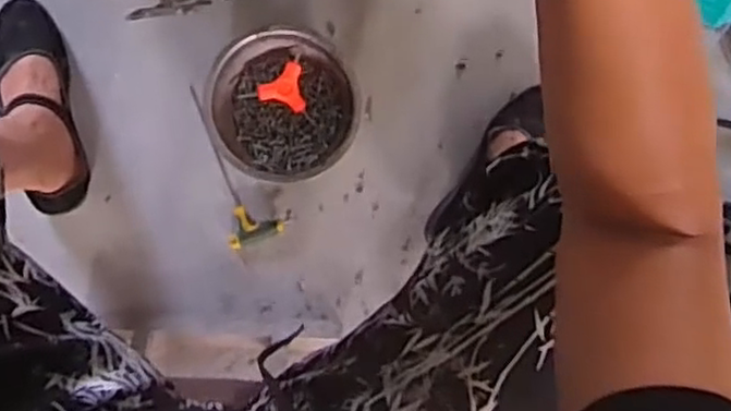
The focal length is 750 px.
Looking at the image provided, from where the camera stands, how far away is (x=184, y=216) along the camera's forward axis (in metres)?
0.936

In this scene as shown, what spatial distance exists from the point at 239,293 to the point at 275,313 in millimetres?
51

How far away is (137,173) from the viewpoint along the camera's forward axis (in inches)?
36.89

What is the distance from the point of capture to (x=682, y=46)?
11.71 inches

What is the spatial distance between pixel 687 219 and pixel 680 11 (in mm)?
105

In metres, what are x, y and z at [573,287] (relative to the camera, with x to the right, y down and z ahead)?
(0.099, 0.039, 0.356)

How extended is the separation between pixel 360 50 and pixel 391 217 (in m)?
0.215

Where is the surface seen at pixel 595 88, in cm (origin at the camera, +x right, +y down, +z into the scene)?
(9.6, -4.9, 31.4)

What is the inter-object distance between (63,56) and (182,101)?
151mm

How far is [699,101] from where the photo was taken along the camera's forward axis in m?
0.319

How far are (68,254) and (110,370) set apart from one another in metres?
0.385

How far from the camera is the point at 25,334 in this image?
1.820 feet

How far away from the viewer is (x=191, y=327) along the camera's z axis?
36.62 inches

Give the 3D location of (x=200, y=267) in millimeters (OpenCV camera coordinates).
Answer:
(-202, 76, 932)

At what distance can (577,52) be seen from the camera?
0.303 m

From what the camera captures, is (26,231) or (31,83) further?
(26,231)

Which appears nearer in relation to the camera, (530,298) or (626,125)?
(626,125)

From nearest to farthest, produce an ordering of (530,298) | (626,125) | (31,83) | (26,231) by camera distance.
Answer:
(626,125) < (530,298) < (31,83) < (26,231)

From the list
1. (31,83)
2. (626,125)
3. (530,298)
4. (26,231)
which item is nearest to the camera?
(626,125)

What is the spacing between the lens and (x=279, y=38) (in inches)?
35.35

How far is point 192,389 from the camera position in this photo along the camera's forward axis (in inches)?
26.64

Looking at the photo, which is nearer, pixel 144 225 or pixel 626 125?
pixel 626 125

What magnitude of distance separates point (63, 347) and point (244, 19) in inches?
19.92
